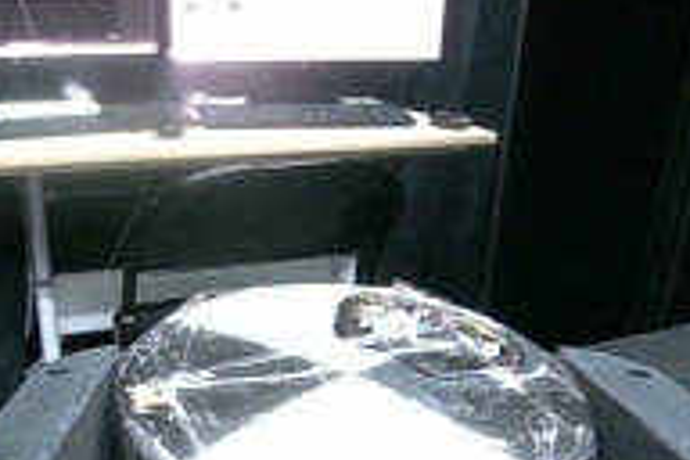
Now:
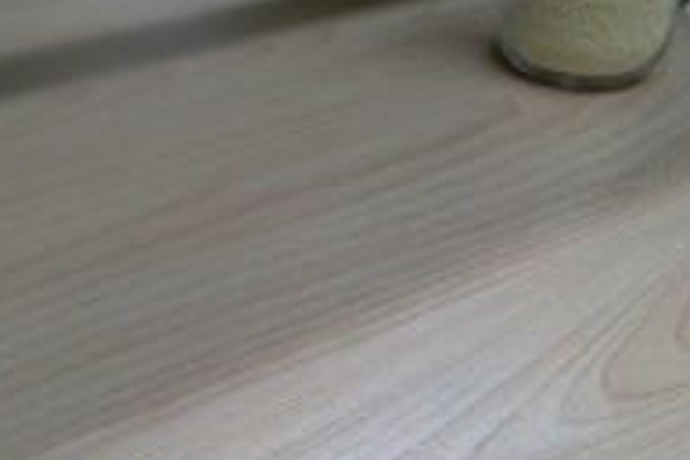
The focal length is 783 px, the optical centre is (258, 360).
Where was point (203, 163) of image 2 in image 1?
out of view
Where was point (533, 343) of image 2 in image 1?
out of view
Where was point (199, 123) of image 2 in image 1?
out of view
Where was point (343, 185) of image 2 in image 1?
out of view
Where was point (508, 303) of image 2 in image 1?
out of view
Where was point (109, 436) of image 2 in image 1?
out of view
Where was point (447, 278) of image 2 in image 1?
out of view
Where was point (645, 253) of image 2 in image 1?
out of view
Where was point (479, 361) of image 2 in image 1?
out of view
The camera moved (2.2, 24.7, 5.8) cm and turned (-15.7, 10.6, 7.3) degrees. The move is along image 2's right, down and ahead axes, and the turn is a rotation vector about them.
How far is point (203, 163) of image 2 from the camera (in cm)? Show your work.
Match in image 1: out of view, so can't triangulate
Depth ~ 36.6 cm
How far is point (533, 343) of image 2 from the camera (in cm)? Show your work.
Match in image 1: out of view, so can't triangulate
Depth ~ 27.1 cm
